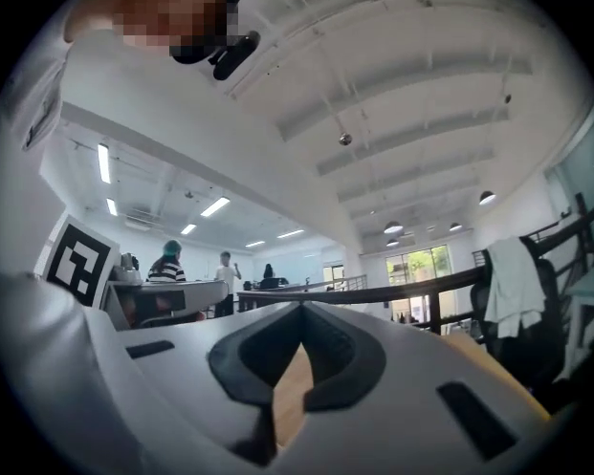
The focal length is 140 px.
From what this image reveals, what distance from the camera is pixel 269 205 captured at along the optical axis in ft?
6.62

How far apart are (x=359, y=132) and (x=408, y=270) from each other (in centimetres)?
538.0

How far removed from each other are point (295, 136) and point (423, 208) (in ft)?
18.45

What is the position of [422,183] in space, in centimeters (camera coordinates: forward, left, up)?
(352.5, -397.5, 167.8)

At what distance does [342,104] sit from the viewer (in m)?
1.68

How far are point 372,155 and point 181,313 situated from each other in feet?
12.13

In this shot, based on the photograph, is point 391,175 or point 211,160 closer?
point 211,160

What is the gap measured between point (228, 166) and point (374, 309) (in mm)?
6233

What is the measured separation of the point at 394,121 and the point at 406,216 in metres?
4.32

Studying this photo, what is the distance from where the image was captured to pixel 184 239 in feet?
14.61

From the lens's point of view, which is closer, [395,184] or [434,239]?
[395,184]

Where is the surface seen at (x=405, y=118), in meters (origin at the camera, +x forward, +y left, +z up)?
(1.893, -2.103, 2.314)

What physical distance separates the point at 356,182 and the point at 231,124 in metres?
3.60

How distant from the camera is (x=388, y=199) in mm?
4435

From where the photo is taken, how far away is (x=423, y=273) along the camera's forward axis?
4.55m

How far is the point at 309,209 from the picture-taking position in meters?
2.80

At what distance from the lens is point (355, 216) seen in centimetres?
538.7

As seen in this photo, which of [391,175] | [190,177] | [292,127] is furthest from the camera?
[391,175]

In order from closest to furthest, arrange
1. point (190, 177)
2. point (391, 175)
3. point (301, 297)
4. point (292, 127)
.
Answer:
point (301, 297) < point (292, 127) < point (190, 177) < point (391, 175)

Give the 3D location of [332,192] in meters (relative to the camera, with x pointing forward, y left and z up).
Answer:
(4.209, -1.076, 1.371)

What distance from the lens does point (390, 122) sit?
2.05m

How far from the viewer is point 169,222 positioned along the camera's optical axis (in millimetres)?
4149

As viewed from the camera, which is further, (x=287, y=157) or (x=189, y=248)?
(x=189, y=248)
